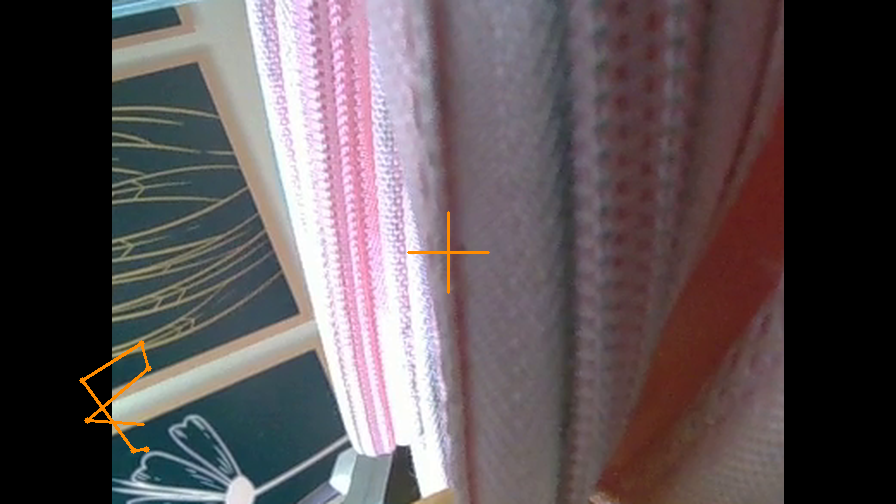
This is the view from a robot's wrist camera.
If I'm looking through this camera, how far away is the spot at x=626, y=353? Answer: About 2.4 in
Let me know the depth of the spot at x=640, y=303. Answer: About 2.4 in
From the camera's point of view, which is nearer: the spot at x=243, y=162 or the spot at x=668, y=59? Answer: The spot at x=668, y=59
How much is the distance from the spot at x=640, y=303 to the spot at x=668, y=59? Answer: About 0.8 in
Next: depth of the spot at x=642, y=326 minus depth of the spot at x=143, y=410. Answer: About -25.5 in
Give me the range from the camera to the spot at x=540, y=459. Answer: About 2.4 in
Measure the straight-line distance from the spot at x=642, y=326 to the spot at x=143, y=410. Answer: About 29.3 in
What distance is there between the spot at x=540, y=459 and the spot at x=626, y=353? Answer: About 0.5 in
